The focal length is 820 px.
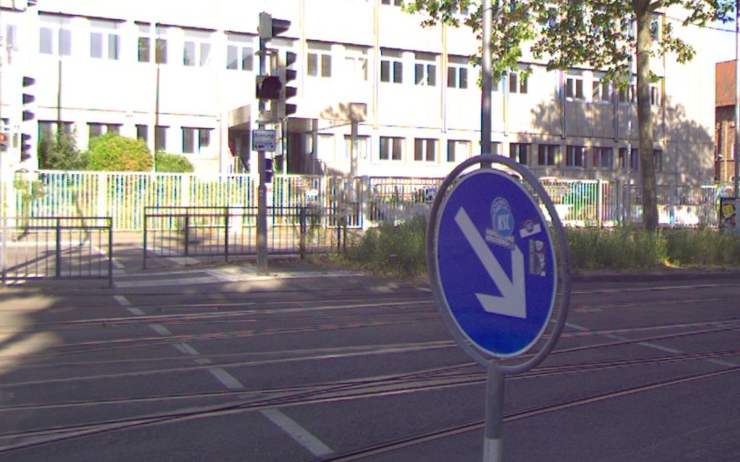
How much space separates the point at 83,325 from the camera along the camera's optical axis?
946 cm

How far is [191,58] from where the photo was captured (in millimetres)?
45969

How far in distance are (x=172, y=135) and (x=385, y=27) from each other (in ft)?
46.7

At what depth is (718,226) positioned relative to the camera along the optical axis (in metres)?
17.7

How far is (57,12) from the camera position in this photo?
43334 mm

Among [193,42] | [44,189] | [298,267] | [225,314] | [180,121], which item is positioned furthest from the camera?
[180,121]

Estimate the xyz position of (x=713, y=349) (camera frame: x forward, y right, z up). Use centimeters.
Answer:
(791, 343, -114)

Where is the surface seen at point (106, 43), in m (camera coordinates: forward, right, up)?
(51.89, -16.01, 11.09)

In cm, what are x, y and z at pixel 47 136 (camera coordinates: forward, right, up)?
(3936, -1462, 419)

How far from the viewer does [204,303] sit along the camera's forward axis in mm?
11005

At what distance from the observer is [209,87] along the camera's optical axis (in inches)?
1825

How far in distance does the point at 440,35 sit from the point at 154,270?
40419mm

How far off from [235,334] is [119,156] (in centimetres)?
2512

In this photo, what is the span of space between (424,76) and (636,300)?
4158cm

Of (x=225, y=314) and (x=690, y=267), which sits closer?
(x=225, y=314)

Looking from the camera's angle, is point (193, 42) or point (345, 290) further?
point (193, 42)

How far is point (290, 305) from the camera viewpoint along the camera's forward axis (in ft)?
35.5

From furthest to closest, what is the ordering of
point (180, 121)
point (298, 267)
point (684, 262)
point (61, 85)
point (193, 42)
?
point (180, 121) → point (193, 42) → point (61, 85) → point (684, 262) → point (298, 267)

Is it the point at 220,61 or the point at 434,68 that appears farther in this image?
the point at 434,68

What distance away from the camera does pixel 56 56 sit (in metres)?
43.3

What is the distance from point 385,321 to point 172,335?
2.31 meters

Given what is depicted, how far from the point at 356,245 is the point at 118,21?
111ft

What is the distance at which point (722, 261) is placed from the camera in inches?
601
